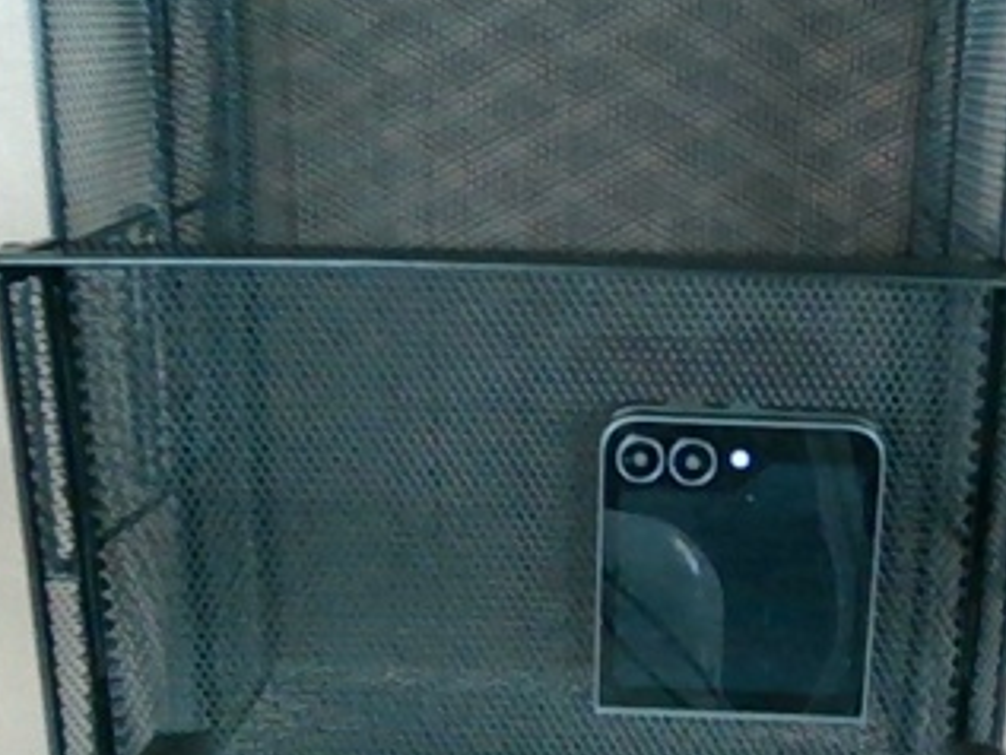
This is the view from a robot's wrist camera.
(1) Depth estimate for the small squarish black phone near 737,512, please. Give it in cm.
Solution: roughly 31.1cm
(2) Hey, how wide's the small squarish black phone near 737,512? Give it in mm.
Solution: roughly 71mm
